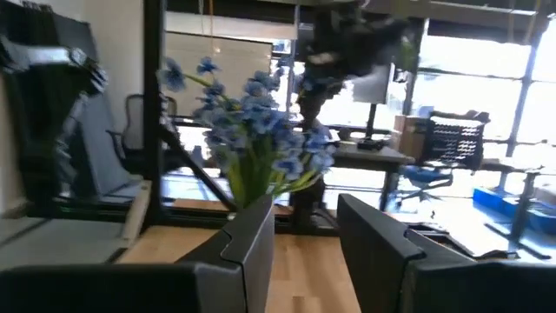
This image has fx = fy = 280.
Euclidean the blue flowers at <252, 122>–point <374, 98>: 89.2 centimetres
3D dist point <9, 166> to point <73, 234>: 280.7 centimetres
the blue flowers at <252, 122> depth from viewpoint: 35.3 centimetres
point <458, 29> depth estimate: 328.8 centimetres
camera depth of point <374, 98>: 112.6 centimetres
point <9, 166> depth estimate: 251.9 centimetres
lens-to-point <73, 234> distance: 58.8 centimetres
